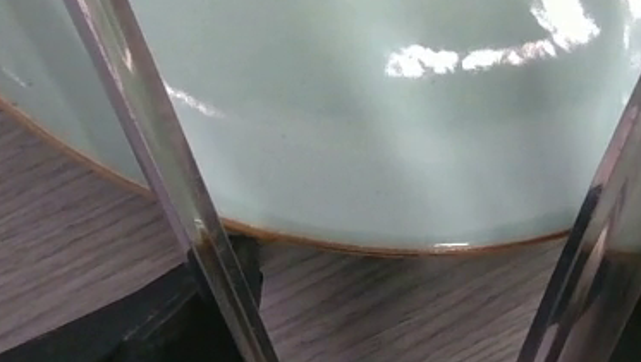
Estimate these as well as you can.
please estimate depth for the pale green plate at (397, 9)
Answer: 12.4 centimetres from the camera.
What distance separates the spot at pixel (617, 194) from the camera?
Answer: I'd say 11.1 centimetres.
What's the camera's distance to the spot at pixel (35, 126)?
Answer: Maybe 12.1 centimetres.
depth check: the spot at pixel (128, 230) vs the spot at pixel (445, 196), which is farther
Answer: The spot at pixel (128, 230) sits farther back.
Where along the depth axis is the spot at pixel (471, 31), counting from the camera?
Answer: I'd say 12.4 centimetres.
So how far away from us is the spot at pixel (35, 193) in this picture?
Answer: I'd say 15.3 centimetres.
